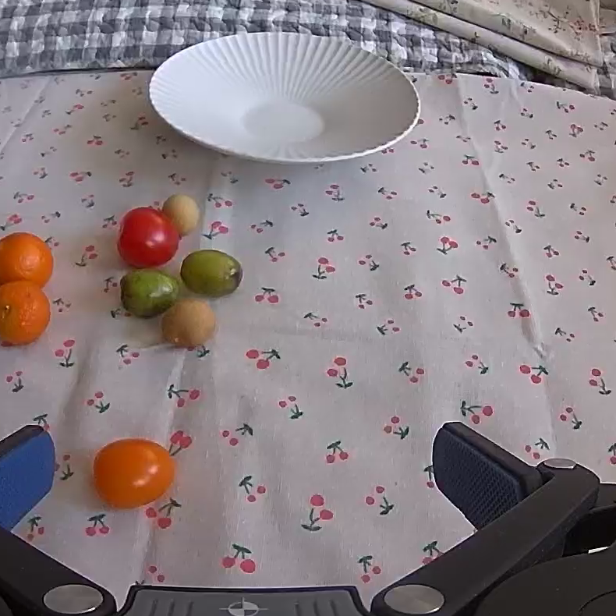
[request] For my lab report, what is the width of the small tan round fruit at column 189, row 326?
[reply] Probably around 3.0 centimeters.
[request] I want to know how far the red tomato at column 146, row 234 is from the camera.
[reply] About 35.2 centimeters from the camera.
